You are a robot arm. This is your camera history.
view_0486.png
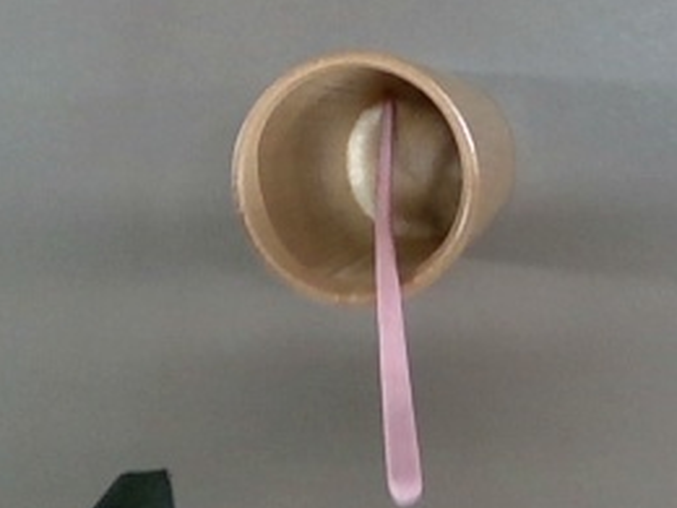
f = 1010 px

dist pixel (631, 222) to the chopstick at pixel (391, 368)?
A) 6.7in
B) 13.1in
A
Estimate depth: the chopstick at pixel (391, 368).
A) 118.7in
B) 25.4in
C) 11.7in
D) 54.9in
C
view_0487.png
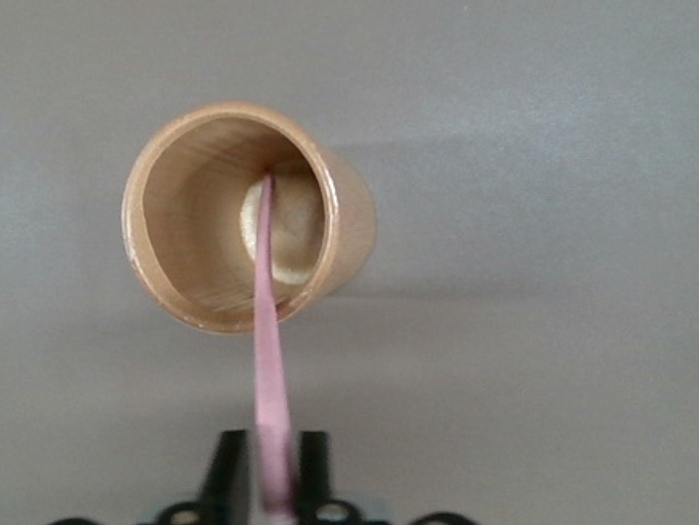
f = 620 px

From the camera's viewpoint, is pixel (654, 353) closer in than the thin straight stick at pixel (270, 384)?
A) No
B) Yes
A
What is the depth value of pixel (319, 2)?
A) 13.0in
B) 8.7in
A
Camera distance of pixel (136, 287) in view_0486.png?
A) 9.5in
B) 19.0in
B
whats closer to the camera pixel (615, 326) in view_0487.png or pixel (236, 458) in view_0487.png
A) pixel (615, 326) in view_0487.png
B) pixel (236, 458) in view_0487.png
B
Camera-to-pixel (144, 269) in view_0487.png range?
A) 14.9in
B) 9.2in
B
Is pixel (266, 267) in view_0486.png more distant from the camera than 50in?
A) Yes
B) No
B
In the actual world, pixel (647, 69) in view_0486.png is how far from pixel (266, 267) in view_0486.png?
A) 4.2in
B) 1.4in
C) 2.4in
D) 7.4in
D
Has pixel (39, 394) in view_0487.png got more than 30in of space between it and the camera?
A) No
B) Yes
A
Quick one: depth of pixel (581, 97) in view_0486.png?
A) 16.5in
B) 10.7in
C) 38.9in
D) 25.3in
A
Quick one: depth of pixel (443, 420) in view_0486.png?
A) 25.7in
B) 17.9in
B
